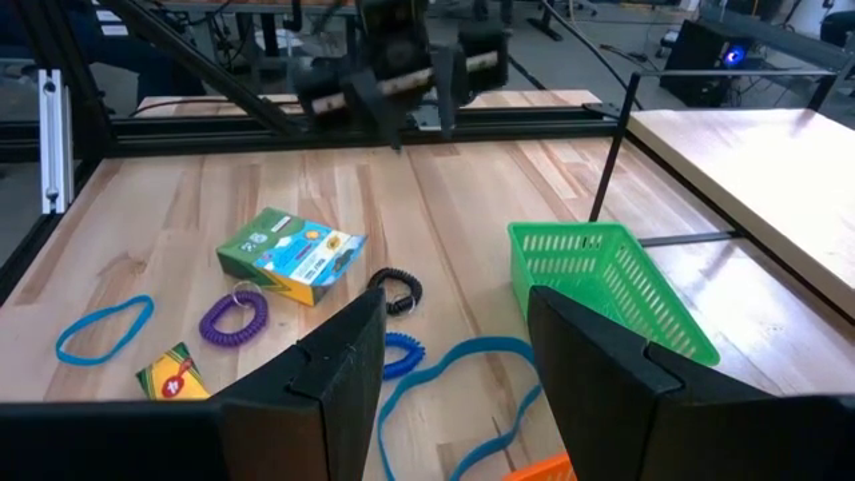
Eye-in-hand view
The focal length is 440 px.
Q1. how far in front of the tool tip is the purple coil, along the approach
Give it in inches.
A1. 7.3 inches

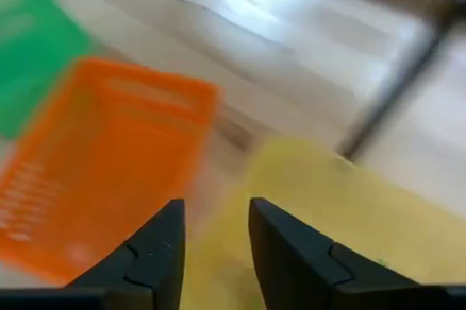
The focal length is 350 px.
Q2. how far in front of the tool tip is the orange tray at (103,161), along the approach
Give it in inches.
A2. 6.4 inches

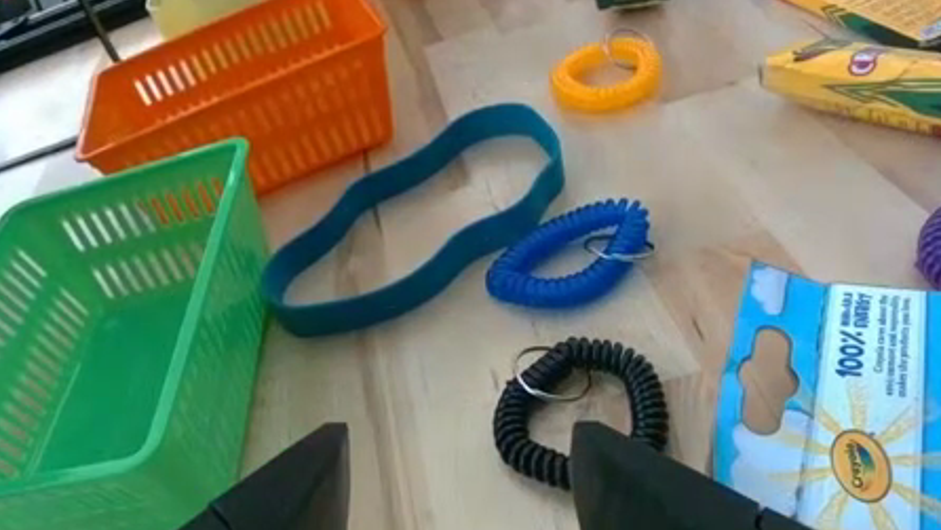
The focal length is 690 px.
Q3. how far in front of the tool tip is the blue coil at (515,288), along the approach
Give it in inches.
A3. 5.1 inches

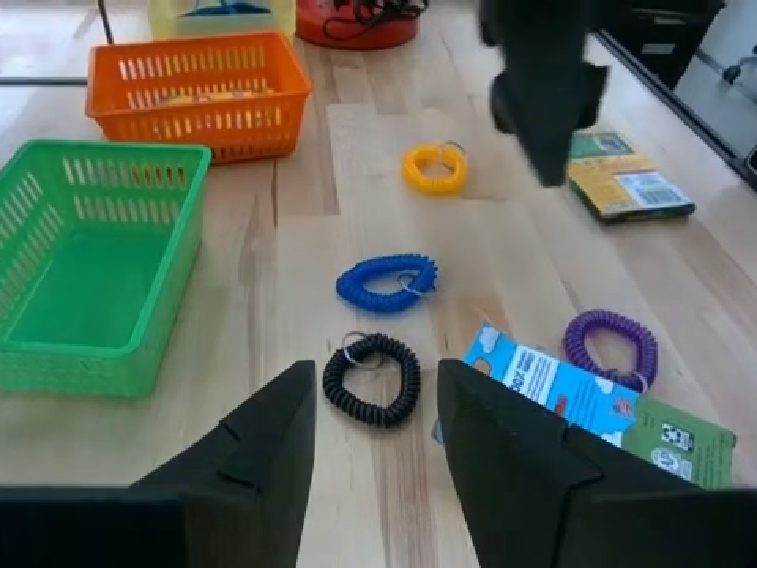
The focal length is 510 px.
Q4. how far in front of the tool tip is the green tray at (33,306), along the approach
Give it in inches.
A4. 6.6 inches

